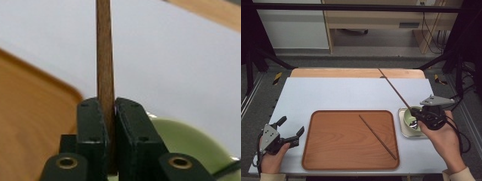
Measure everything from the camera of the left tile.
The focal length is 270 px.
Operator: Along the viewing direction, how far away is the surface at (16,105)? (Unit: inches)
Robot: Approximately 10.9 inches.
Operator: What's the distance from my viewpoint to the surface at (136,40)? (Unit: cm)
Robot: Approximately 37.1 centimetres.
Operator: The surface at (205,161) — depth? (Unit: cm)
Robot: Approximately 23.0 centimetres.
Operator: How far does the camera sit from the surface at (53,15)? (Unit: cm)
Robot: Approximately 37.1 centimetres.
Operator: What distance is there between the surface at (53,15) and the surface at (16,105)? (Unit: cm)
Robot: Approximately 15.6 centimetres.
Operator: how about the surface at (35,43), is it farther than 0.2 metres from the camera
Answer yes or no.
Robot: Yes.
